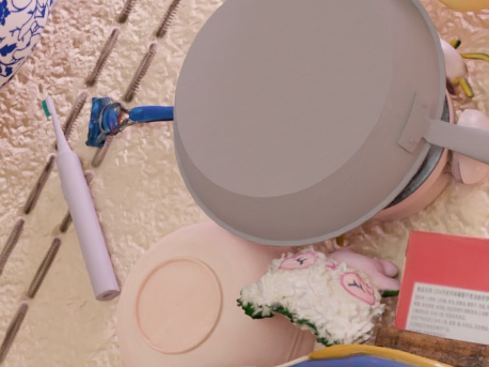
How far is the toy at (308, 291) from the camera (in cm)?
64.2
